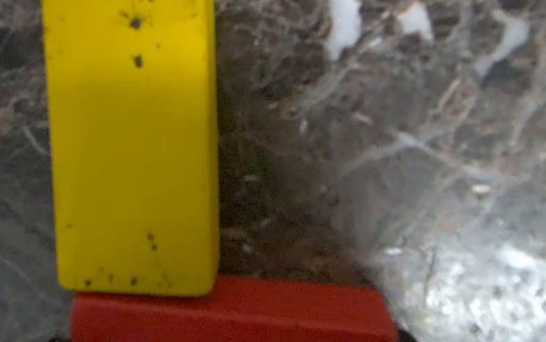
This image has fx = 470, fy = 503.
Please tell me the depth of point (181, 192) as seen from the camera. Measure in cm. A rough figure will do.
8cm.
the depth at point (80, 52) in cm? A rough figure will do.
8cm.
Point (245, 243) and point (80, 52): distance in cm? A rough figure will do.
5cm.
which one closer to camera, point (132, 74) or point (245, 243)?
Point (132, 74).
